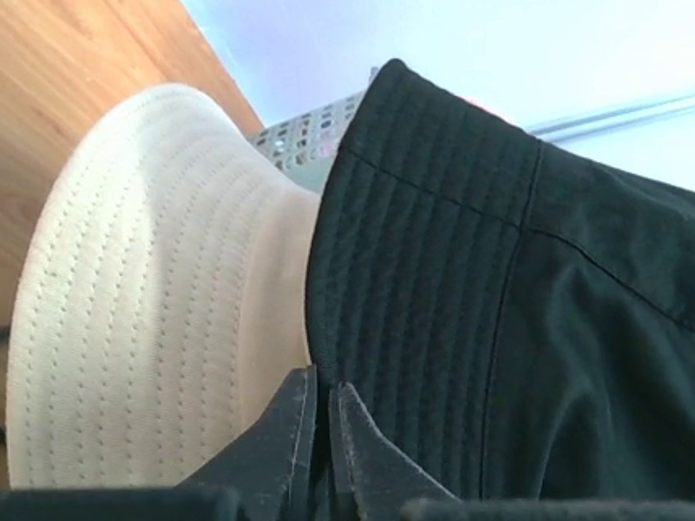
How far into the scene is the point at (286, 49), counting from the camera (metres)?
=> About 0.776 m
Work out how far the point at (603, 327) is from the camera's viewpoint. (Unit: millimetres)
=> About 175 mm
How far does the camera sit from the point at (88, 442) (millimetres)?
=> About 154 mm
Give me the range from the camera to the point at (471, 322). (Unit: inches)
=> About 6.4 in
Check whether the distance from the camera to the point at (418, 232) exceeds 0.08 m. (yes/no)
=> Yes
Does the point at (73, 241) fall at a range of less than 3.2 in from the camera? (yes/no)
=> No
